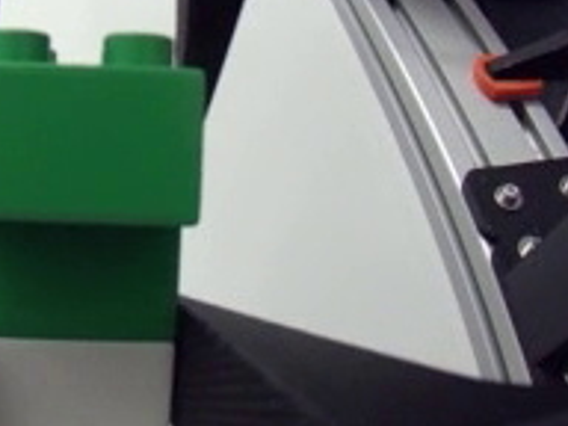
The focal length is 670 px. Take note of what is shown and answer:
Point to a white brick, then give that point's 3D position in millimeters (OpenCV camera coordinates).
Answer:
(69, 400), at (-31, 29, 95)

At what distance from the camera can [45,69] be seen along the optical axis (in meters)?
0.074

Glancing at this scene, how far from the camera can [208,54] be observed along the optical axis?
9.4cm

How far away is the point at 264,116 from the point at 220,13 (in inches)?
11.47

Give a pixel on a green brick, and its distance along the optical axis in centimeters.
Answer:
[72, 140], 7.7 centimeters

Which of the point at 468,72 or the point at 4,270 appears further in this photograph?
the point at 468,72

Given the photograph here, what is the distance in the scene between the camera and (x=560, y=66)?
13.99 inches

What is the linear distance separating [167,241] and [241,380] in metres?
0.029

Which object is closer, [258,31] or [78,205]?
[78,205]

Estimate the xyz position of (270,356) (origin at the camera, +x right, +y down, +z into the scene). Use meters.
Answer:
(-0.001, 0.016, 0.074)

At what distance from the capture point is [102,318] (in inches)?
3.69

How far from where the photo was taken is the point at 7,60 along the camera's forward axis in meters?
0.077

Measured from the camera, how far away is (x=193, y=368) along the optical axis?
91 millimetres

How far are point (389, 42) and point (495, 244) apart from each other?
0.143 m

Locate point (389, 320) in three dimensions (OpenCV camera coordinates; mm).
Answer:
(51, 50, 311)

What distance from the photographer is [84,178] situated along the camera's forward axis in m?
0.078

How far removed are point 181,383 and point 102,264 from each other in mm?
22

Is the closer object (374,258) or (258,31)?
(374,258)

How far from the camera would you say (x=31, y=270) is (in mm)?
89
